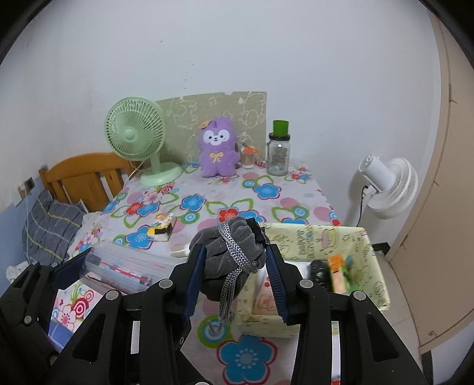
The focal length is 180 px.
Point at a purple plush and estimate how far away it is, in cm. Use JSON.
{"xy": [219, 157], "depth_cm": 59.3}
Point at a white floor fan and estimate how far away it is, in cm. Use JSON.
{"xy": [390, 191], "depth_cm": 52.6}
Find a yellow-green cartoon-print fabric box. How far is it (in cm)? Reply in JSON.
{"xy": [300, 242], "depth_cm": 28.2}
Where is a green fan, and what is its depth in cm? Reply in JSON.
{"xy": [134, 122], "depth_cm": 42.9}
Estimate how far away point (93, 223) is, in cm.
44.0
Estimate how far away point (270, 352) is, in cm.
19.3
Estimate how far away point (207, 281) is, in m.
0.106
